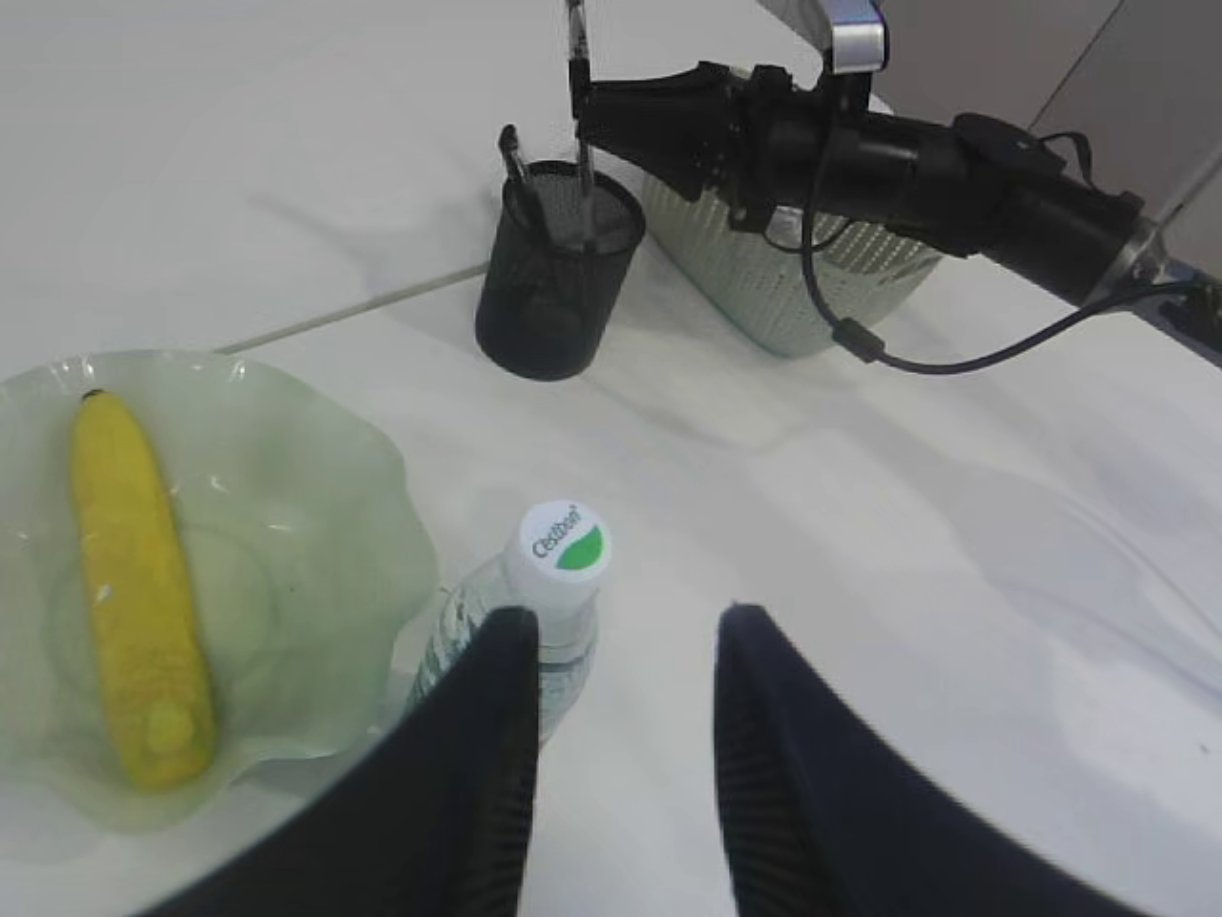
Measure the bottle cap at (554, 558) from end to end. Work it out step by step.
Real size ≈ 3.3 cm
Edge pixels: (516, 588), (602, 523)
Size in the image = √((602 - 516)² + (588 - 523)²) = 108 px
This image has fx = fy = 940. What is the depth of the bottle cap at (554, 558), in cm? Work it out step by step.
Depth = focal length · real size / size in the image = 940 · 3.3 / 108 = 28.7 cm
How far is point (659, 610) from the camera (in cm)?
49.8
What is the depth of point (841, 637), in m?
0.52
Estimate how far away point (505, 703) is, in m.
0.09
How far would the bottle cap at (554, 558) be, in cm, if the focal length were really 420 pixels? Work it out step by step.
Depth = focal length · real size / size in the image = 420 · 3.3 / 108 = 12.8 cm
